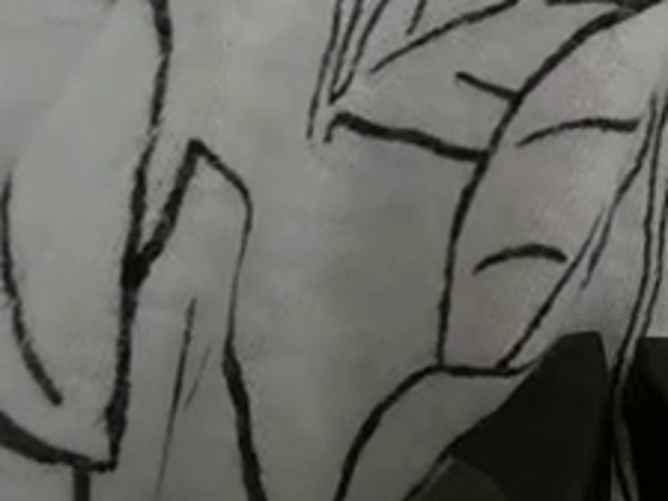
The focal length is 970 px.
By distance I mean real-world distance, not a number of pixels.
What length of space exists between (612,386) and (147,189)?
5.0 cm

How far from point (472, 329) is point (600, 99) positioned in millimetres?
30

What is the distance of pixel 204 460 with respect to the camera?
0.324 feet

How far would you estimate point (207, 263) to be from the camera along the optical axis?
0.098 m

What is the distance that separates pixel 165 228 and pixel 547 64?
0.044m

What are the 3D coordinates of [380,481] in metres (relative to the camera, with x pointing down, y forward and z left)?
(0.024, 0.101, -0.005)

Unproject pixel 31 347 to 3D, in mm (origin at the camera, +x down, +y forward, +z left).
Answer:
(9, 95, 27)

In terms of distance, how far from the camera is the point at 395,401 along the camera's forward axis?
0.102 metres

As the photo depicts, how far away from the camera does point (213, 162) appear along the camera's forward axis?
98mm

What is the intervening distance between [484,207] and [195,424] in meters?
0.037

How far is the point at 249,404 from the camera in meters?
0.099

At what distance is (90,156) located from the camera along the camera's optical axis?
9.7cm

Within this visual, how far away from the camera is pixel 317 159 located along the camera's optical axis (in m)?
0.099

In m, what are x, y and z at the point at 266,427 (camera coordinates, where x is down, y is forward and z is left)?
(0.017, 0.099, 0.006)

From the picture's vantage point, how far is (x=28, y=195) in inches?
3.78

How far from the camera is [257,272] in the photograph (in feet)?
0.324
